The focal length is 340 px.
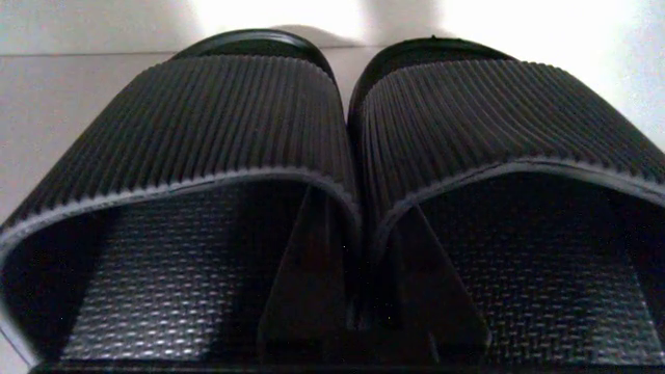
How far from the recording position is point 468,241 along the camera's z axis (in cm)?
10.2

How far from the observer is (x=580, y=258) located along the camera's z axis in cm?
9.9

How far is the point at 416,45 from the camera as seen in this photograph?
0.141 meters

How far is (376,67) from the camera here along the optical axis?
134 millimetres

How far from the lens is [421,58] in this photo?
13.6cm

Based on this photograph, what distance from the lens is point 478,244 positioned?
0.102 m

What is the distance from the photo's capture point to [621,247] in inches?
4.00

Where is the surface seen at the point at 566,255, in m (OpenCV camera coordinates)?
(0.070, 0.020, 0.100)

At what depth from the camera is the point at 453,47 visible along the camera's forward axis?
138 millimetres

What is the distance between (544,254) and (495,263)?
0.051 feet

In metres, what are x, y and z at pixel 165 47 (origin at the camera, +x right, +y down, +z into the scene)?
(-0.114, -0.097, 0.238)

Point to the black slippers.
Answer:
(208, 135)
